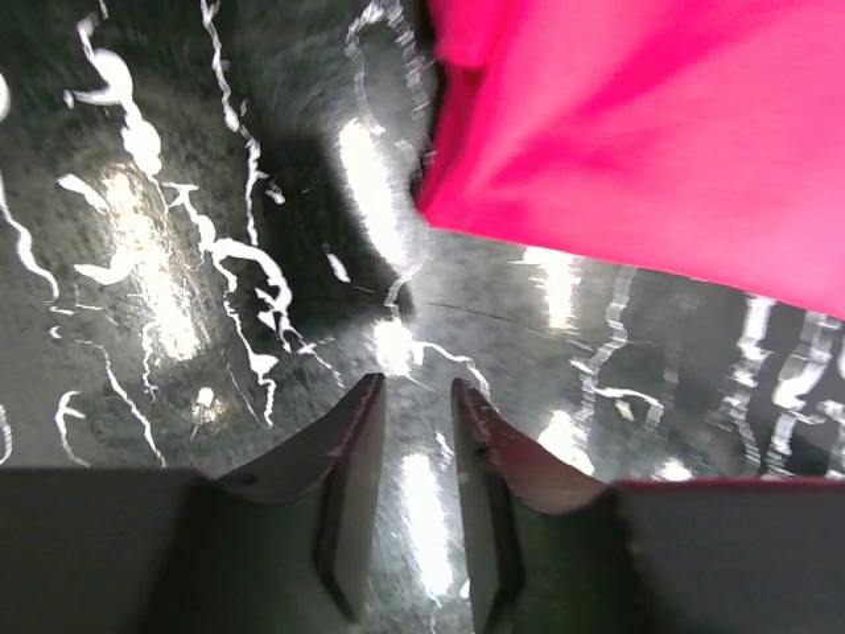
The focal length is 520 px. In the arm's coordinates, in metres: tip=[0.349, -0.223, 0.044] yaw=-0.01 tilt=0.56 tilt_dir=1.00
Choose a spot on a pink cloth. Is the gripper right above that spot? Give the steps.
Pink cloth: pixel (664, 135)
Spot straight below the gripper: (391, 346)
Error right in the image: about 0.073 m
Error up in the image: about 0.069 m
Image right, in the arm's axes = (cos(yaw), sin(yaw)) = (cos(-0.01), sin(-0.01)) = (1.000, -0.010)
Image up, in the arm's axes = (-sin(yaw), cos(yaw)) = (0.010, 1.000)
Move = error right * image right + error up * image up = 0.073 * (1.000, -0.010) + 0.069 * (0.010, 1.000) = (0.074, 0.068) m
Goal = tip + move = (0.349, -0.223) + (0.074, 0.068) = (0.423, -0.155) m
Distance to move = sqrt(0.074^2 + 0.068^2) = 0.100 m
Lined up (within 0.02 m)? 0.100 >= 0.02, so no
